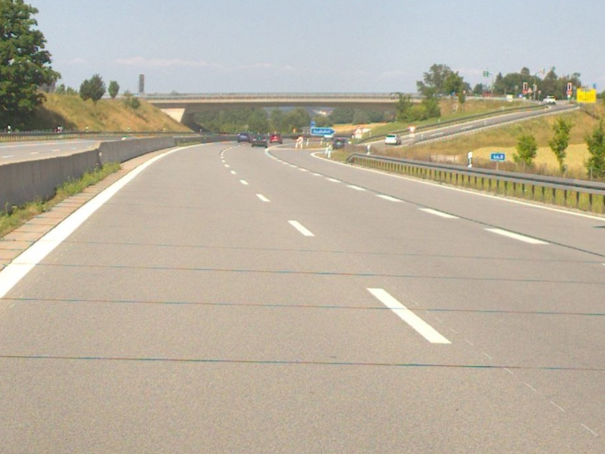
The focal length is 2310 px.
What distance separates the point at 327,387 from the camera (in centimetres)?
1399

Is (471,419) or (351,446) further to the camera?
(471,419)

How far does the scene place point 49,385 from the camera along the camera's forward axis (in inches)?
535

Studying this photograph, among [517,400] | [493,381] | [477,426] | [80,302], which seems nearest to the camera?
[477,426]

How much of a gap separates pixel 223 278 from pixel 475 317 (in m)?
4.48

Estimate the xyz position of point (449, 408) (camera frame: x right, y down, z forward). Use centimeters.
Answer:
(82, 100, 1292)

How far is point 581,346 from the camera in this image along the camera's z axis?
17.2 m

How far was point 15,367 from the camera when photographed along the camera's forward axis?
1451cm

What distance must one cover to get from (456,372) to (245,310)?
470cm

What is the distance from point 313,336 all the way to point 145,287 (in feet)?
16.1

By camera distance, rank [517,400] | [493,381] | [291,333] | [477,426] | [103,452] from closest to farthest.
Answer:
[103,452] → [477,426] → [517,400] → [493,381] → [291,333]

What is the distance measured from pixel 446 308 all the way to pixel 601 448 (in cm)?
899

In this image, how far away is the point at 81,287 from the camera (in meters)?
21.6

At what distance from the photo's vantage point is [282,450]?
36.5ft

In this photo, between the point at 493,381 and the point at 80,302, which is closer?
the point at 493,381

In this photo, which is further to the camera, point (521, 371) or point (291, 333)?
point (291, 333)

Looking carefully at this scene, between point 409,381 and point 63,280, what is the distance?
8804 millimetres

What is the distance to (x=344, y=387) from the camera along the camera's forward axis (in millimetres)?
13967

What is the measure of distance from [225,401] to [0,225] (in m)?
19.6

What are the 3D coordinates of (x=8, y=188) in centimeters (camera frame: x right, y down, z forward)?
(-444, -58, 3482)

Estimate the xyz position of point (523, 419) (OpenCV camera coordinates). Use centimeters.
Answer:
(119, 103, 1258)

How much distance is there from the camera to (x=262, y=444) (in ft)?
37.2

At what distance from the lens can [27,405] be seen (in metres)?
12.7
